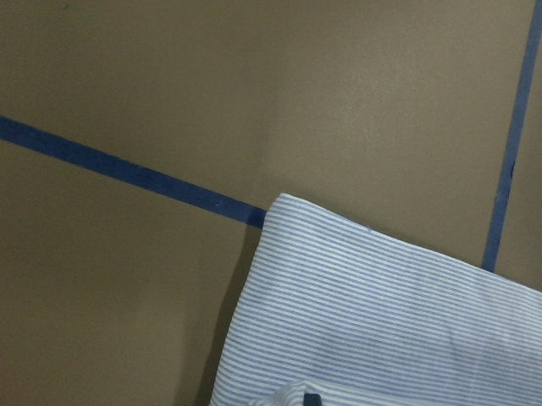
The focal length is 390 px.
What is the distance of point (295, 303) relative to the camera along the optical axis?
0.189 meters

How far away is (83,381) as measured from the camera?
0.172m

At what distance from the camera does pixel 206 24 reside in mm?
199

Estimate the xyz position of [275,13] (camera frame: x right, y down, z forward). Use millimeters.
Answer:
(2, -102, 210)

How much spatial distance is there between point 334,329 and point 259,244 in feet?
0.184

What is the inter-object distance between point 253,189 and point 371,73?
96 mm

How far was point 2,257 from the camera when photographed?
168 millimetres

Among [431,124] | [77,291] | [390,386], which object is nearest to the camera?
[77,291]

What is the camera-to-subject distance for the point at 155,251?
0.185 metres

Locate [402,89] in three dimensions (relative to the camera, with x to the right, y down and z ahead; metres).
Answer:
(0.075, -0.067, 0.226)

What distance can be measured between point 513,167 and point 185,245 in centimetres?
20.2

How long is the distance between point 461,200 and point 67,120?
0.700ft

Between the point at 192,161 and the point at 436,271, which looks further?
the point at 436,271

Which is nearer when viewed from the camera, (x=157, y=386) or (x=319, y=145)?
(x=157, y=386)

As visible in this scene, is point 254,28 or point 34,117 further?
point 254,28

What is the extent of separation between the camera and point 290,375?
187 mm

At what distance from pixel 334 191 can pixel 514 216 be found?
0.393 ft

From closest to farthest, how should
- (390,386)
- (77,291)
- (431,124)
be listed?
(77,291) < (390,386) < (431,124)

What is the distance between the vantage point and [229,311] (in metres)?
0.191

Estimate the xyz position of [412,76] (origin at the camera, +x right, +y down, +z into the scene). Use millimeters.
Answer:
(82, -75, 228)

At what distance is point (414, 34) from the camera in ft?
0.760

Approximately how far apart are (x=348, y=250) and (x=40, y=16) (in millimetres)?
183

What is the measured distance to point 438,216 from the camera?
22.6 centimetres
